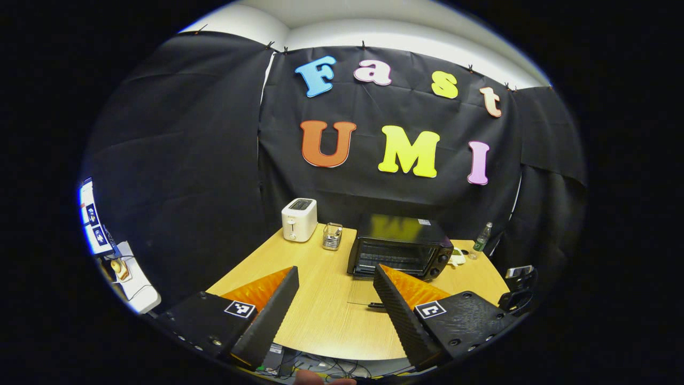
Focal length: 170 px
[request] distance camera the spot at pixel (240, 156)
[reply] 775 mm.
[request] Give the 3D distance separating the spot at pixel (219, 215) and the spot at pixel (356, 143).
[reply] 852 mm.
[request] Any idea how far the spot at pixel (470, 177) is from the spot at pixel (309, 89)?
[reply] 1115 mm.
